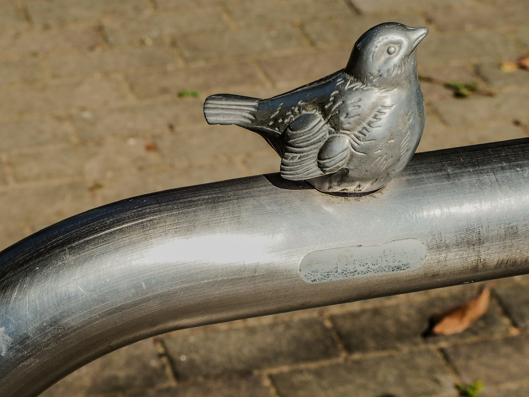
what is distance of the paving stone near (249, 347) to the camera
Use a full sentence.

Seen from the camera, the paving stone near (249, 347) lies at a depth of 1082 millimetres.

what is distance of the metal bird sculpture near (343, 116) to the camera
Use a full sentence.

Seen from the camera, the metal bird sculpture near (343, 116) lies at a depth of 468 millimetres.

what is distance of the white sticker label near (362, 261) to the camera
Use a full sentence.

Seen from the camera, the white sticker label near (362, 261) lies at a depth of 459 millimetres.

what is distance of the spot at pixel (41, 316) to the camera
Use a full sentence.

Seen from the camera, the spot at pixel (41, 316) lies at a depth of 434 millimetres.

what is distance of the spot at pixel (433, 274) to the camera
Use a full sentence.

Seen from the camera, the spot at pixel (433, 274) lies at a depth of 471 millimetres.

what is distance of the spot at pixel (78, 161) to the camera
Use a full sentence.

Seen from the camera, the spot at pixel (78, 161) lies at a depth of 1375 millimetres.

